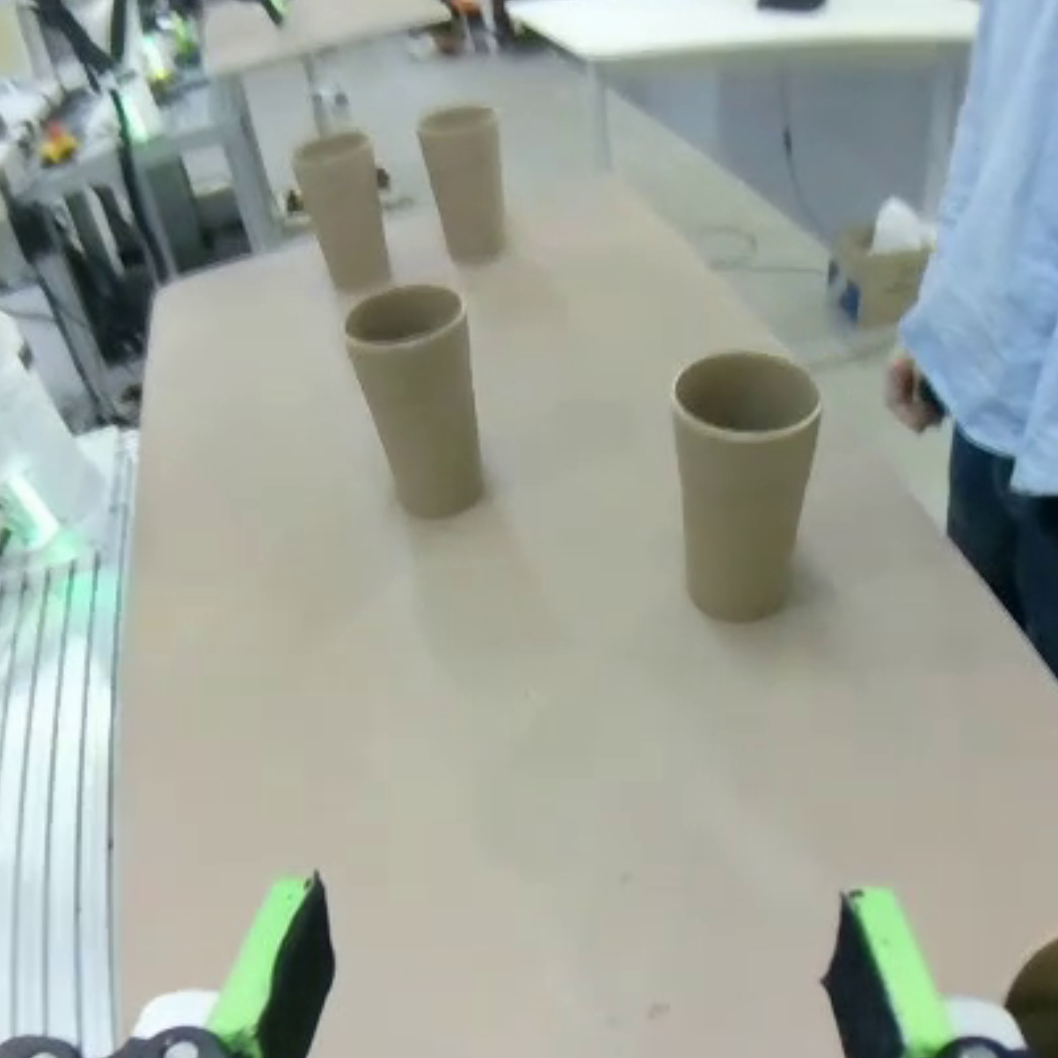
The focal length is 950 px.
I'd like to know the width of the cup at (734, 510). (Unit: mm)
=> 72 millimetres
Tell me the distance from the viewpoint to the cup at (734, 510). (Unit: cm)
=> 53.4 centimetres
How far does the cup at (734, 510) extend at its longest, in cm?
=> 17.2 centimetres
